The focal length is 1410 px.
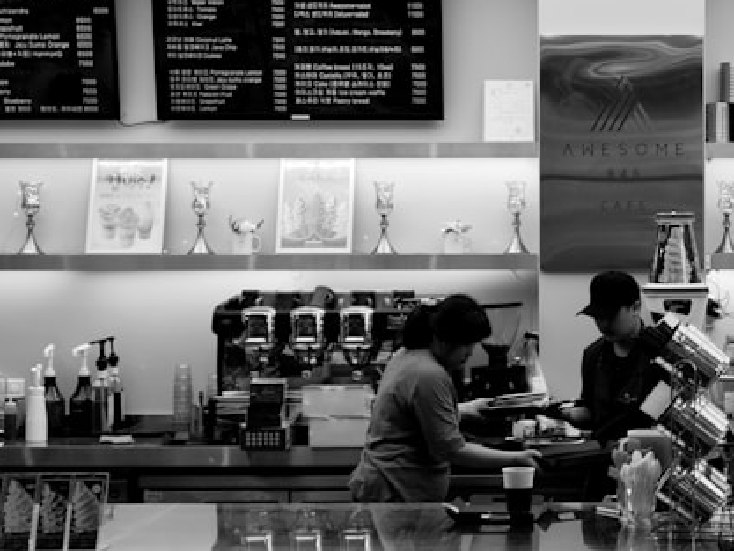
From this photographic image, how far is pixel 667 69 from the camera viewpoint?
18.4ft

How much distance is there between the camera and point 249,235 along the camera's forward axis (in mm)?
6057

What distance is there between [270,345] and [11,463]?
1.06 meters

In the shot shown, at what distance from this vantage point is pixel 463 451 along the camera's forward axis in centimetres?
413

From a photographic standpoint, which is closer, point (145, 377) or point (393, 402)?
point (393, 402)

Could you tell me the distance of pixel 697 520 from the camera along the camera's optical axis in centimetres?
310

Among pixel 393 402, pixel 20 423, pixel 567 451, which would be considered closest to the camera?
pixel 393 402

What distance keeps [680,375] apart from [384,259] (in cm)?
276

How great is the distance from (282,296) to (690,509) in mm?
2969

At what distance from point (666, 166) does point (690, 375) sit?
8.42 ft

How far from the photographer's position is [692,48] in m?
5.61

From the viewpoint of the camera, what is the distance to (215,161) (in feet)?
20.6

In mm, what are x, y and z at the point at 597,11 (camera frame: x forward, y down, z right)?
(5698, -1079, 939)

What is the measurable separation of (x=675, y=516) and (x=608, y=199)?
8.82 ft

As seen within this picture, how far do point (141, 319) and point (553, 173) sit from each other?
6.38ft

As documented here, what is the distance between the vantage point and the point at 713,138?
575 cm

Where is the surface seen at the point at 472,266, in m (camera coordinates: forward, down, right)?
(5.84, -0.04, 0.44)

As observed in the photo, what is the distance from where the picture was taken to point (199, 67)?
20.1 feet

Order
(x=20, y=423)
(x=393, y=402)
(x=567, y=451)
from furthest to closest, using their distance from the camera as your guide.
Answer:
(x=20, y=423)
(x=567, y=451)
(x=393, y=402)

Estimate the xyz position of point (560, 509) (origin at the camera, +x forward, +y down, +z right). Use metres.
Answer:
(3.46, 0.58, 0.48)

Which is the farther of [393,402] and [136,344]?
[136,344]

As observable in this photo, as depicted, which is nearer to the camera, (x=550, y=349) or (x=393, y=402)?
(x=393, y=402)

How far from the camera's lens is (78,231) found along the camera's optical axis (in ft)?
20.9
